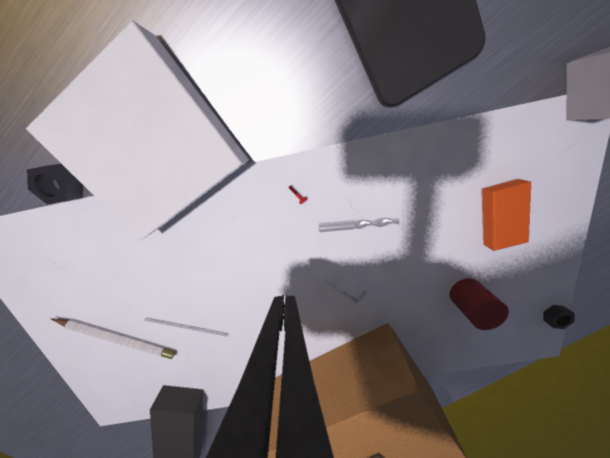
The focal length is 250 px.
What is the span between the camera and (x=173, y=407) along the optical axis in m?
0.251

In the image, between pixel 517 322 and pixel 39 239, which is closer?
pixel 39 239

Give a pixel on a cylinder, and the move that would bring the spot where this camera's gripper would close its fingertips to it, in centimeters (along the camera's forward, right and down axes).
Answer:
(478, 304), offset (5.6, 14.9, 1.9)

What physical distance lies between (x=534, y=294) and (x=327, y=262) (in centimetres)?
19.7

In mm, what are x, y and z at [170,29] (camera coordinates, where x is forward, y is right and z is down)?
(157, -85, -125)

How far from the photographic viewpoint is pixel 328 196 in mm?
197

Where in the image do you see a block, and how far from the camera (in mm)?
(506, 214), 189 mm

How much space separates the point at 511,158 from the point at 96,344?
15.88 inches

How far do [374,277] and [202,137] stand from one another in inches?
6.87

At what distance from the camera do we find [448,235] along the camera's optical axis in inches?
8.28

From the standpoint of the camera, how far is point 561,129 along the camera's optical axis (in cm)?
18.1

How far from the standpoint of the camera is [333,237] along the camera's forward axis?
210 millimetres

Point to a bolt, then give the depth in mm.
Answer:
(297, 196), 191 mm

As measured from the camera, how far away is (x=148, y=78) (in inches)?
5.74

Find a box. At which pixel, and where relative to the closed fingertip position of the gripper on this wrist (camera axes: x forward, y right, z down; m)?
[138, 133], offset (0.013, -0.092, -0.100)

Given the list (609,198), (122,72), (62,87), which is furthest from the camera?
(609,198)

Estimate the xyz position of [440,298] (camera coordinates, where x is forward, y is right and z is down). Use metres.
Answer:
(0.234, 0.127, 0.064)

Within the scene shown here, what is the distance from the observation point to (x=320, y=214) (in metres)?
0.202

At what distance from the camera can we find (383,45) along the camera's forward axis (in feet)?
0.508

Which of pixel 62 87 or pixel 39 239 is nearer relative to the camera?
pixel 62 87

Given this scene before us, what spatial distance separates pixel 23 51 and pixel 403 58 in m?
0.242

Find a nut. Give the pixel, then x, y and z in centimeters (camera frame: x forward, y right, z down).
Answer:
(47,184), at (18.6, -19.2, -3.3)
